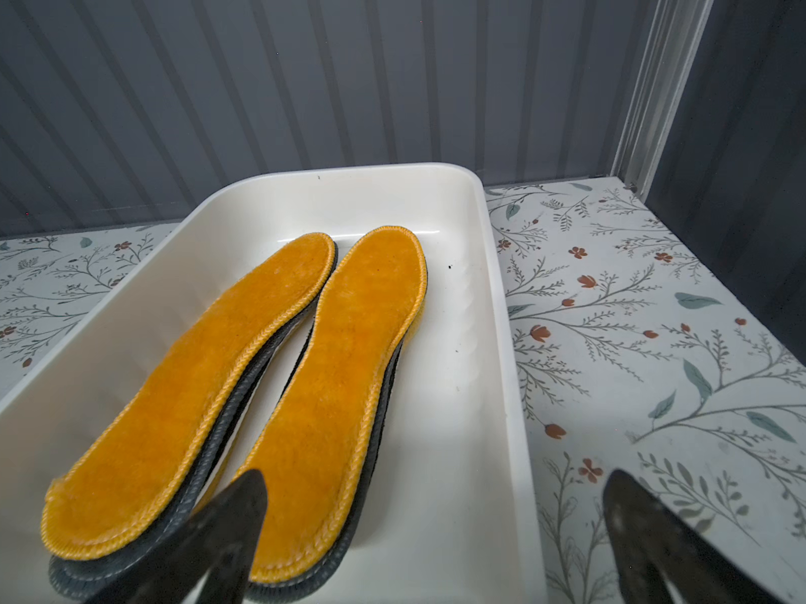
### Give the straight-line distance between the orange insole at (118, 487) and the tool tip. I need it in cm.
17.4 centimeters

